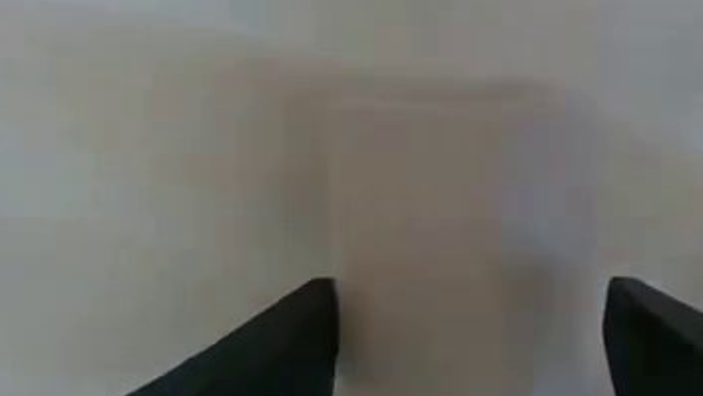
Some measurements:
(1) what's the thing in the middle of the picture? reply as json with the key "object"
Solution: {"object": "blurry tan boxy shape"}
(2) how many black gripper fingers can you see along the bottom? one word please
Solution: two
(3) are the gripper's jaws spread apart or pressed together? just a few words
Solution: spread apart
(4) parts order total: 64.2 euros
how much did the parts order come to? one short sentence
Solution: the parts order came to 64.2 euros.
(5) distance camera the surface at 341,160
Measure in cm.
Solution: about 12.1 centimeters
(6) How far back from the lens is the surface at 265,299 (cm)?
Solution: about 13.0 centimeters
